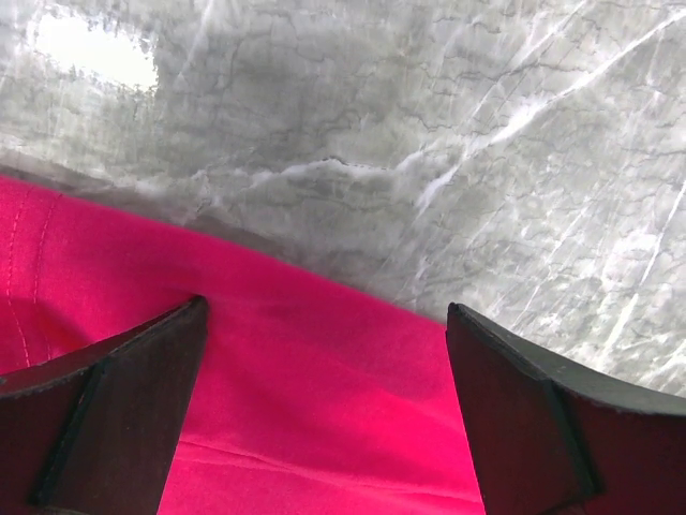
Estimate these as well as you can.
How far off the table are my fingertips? 0.016 metres
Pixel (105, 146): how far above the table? 0.000 metres
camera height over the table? 0.144 metres
